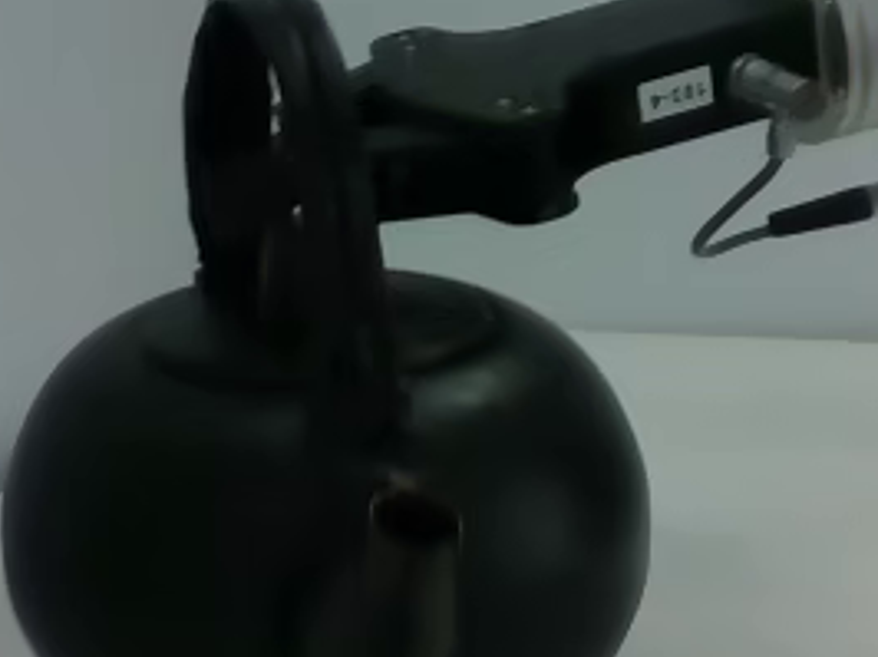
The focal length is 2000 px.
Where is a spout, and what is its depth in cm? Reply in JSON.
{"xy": [381, 645], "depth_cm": 35.4}
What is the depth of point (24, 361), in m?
0.80
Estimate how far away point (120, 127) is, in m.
0.86
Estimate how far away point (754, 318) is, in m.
0.89
